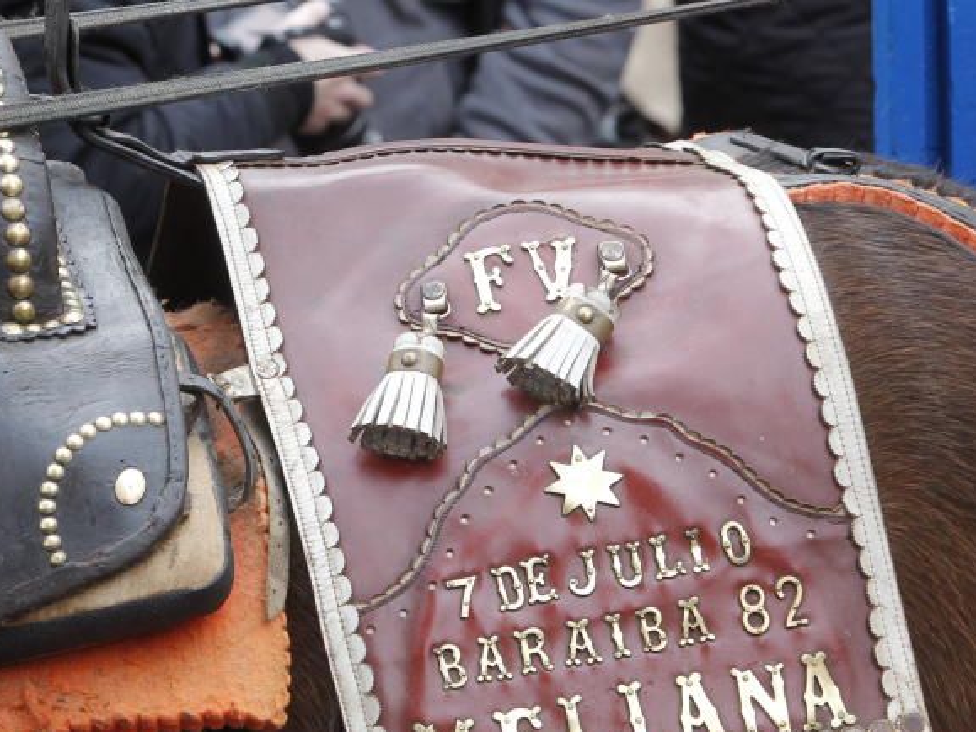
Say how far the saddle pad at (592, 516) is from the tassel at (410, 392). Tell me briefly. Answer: Roughly 0.5 feet in a straight line.
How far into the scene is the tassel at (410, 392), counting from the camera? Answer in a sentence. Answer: It's 6.5 feet away.
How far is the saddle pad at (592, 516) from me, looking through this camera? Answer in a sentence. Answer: The depth is 6.6 feet.
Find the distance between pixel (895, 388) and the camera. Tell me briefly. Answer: Close to 6.8 feet.
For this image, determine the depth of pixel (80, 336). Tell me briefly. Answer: Approximately 6.5 feet.
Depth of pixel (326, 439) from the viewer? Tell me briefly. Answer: Roughly 6.6 feet.
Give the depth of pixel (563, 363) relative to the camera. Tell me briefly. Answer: Approximately 6.5 feet.
